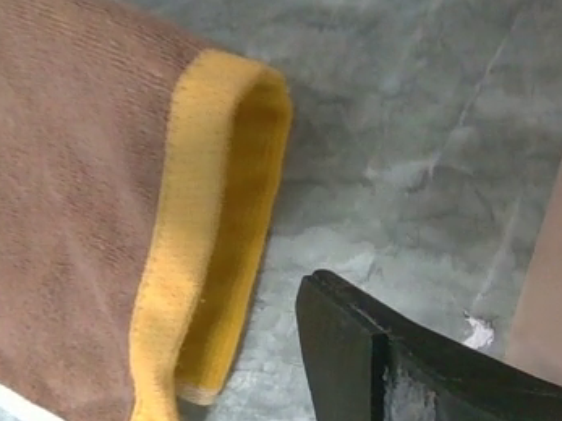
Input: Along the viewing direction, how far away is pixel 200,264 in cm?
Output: 16.8
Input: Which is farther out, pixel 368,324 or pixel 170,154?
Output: pixel 170,154
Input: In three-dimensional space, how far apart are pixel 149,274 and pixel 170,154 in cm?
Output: 3.1
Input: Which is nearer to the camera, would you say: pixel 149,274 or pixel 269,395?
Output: pixel 149,274
